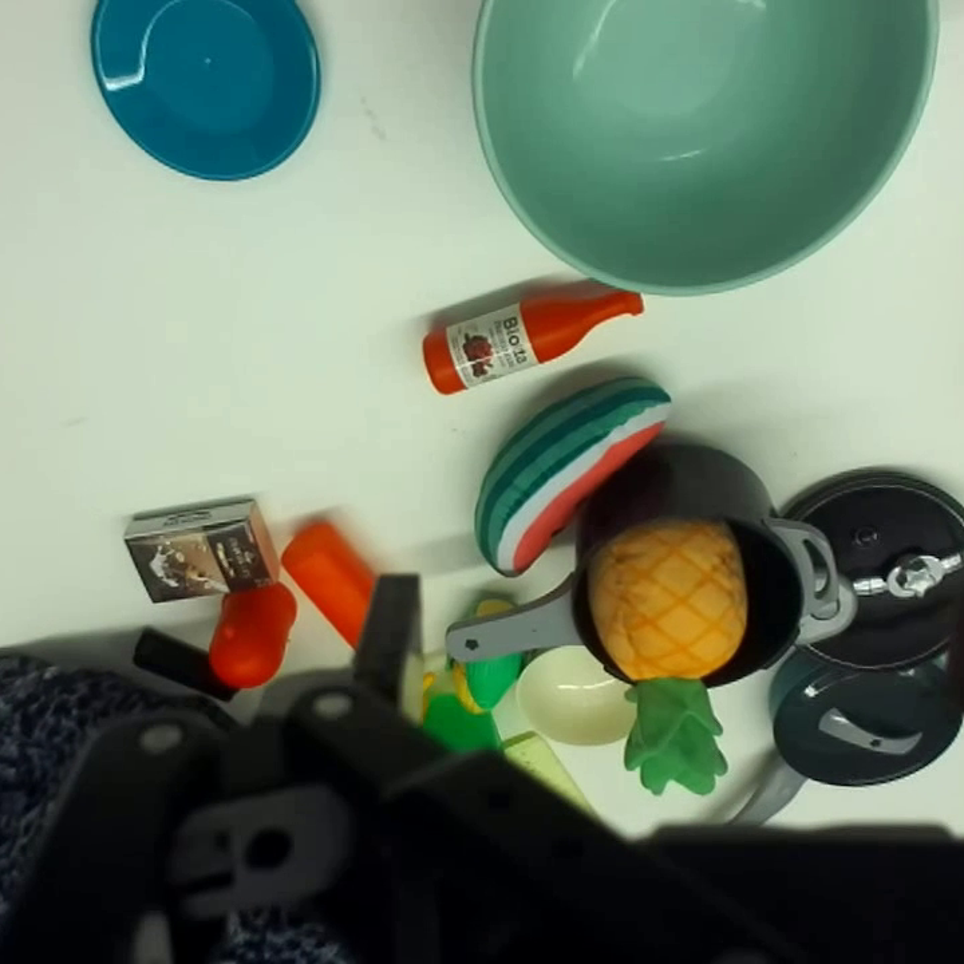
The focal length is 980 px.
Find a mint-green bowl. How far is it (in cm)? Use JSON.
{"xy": [702, 147], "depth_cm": 43.6}
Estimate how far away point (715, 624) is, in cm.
48.5
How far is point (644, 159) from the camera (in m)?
0.44
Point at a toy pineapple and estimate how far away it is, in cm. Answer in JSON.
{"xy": [668, 599], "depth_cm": 48.4}
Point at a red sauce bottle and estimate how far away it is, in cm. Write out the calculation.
Pixel: (554, 328)
Edge pixels: (521, 298), (543, 363)
Size in the image = √((543 - 521)² + (363 - 298)²) = 69 px
True size ≈ 3.3 cm
Distance from the camera = focal length × true size / size in the image = 980 × 3.3 / 69 = 46.9 cm
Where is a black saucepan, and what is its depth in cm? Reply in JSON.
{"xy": [682, 482], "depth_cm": 49.7}
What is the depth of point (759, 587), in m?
0.51
